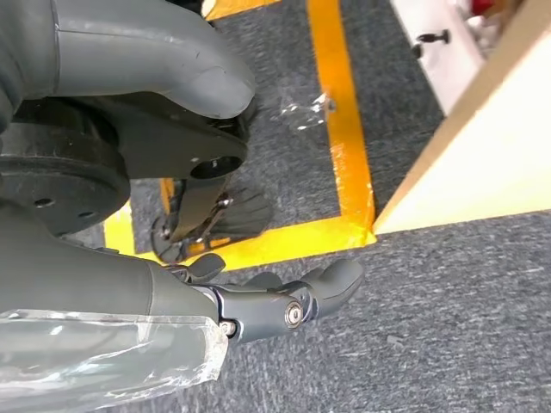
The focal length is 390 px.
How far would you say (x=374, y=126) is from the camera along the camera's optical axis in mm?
750

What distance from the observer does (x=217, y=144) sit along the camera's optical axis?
1.007 ft

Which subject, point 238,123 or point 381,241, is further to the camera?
point 381,241

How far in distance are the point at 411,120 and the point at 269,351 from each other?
51.2cm

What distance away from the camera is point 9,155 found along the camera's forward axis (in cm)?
15.7

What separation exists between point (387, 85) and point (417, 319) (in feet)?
1.45

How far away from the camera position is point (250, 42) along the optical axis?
2.718 ft

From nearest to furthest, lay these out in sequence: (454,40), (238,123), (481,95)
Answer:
(481,95)
(238,123)
(454,40)

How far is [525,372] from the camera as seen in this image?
63.7cm

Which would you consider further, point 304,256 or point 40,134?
point 304,256

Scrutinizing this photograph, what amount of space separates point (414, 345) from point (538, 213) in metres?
0.31

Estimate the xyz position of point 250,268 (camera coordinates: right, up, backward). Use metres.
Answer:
(-0.049, -0.122, -0.754)

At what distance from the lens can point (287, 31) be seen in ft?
2.68

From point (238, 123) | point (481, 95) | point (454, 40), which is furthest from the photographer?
point (454, 40)

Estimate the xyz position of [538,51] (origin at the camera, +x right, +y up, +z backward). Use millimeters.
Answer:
(82, 48, -122)

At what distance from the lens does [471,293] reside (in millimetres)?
669

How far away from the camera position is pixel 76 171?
183 millimetres

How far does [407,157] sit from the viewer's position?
2.392 feet

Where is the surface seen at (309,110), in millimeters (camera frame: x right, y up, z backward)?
(68, 194, -779)

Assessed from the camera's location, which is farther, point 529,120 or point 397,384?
point 397,384

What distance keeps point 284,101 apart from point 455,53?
320 mm

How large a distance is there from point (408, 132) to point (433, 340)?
375mm

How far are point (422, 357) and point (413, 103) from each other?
46.2 centimetres
